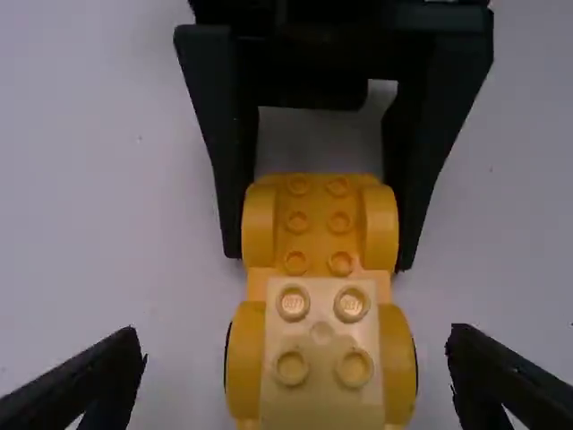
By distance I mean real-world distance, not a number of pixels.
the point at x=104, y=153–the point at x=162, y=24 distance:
10.3 centimetres
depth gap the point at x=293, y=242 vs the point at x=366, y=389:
3.6 centimetres
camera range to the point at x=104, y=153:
17.6 centimetres
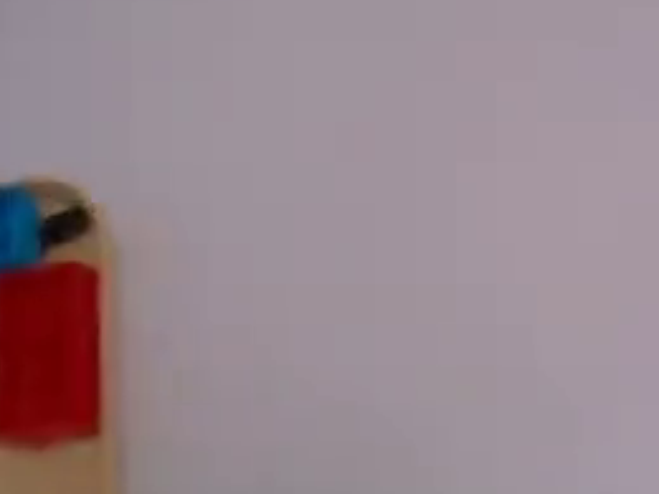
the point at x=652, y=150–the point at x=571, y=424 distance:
12.0 centimetres
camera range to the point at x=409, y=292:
39.1 centimetres
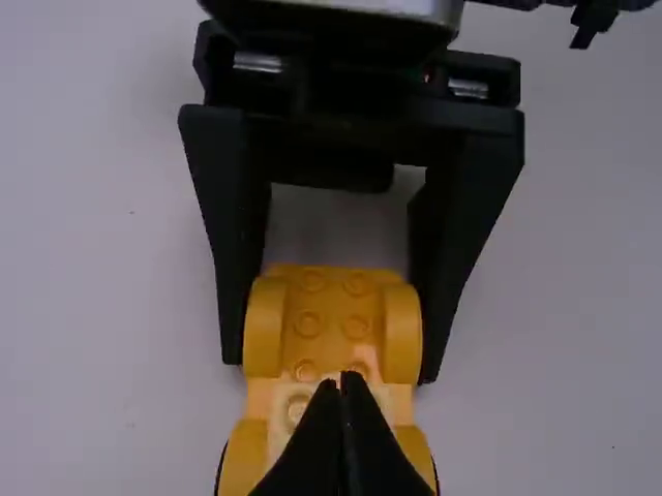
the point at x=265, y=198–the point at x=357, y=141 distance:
5.0 centimetres
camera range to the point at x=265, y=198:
16.4 centimetres
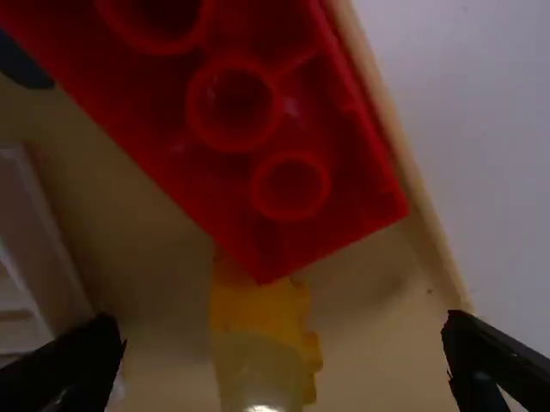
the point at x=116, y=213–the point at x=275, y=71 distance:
5.3 centimetres
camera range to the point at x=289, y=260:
6.5 centimetres
